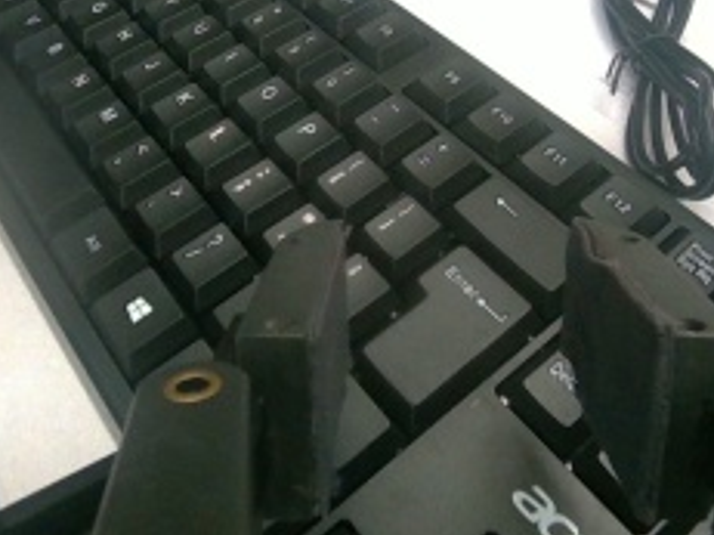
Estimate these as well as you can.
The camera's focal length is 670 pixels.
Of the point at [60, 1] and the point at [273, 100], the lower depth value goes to the point at [273, 100].
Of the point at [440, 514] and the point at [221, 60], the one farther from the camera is the point at [221, 60].
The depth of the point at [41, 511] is 6.8 cm.
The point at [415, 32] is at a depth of 19.0 cm.
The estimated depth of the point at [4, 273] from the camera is 18.4 cm.
